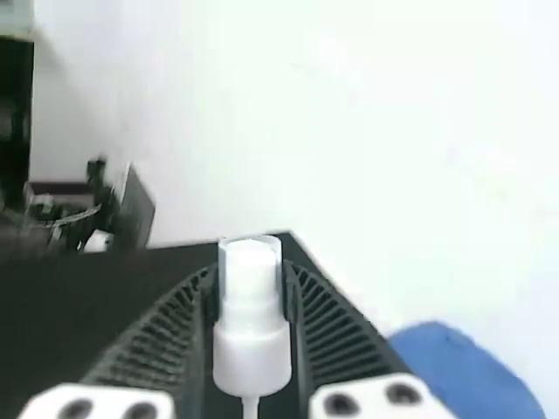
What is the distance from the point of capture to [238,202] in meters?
0.82

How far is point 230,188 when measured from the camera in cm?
84.6

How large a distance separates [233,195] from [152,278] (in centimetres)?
39.8

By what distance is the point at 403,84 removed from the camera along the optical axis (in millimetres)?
497

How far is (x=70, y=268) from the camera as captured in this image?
1.409 feet

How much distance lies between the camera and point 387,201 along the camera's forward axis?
1.701 feet

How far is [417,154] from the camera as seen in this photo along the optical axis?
0.48 meters

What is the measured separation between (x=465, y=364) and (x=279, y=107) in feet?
1.67

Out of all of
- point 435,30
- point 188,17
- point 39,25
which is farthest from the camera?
point 39,25

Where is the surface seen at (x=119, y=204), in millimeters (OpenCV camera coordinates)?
(-582, -2, 1494)

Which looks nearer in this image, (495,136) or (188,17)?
(495,136)

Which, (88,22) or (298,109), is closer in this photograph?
(298,109)

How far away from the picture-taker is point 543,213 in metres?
0.37

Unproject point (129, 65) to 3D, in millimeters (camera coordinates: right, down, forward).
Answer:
(-501, -486, 1381)

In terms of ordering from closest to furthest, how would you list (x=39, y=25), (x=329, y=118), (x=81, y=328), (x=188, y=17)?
1. (x=81, y=328)
2. (x=329, y=118)
3. (x=188, y=17)
4. (x=39, y=25)

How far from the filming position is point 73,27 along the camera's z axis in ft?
4.74

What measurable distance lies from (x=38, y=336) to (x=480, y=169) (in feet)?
1.50

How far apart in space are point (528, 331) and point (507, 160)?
169mm

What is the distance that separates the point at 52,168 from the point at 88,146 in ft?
0.59

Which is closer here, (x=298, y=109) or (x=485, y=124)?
(x=485, y=124)

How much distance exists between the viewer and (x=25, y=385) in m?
0.31

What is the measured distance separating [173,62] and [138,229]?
0.56 meters

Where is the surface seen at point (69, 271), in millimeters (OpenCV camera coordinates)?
(-218, 71, 425)
